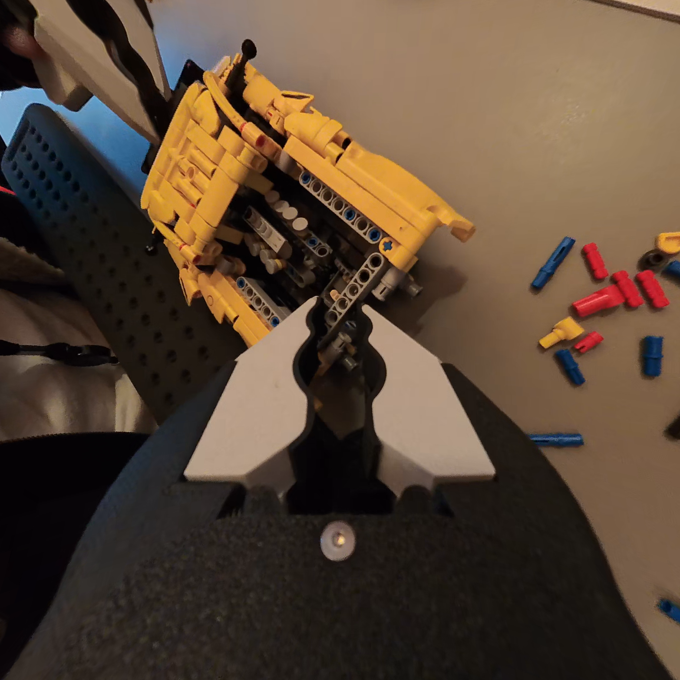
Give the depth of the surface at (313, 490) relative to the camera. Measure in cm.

17.7

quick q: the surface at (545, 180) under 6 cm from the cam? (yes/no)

No.

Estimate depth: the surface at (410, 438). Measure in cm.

7.1

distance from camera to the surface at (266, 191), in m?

0.149

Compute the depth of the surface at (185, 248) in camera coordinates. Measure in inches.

6.0

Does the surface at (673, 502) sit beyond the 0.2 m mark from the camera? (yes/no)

No.

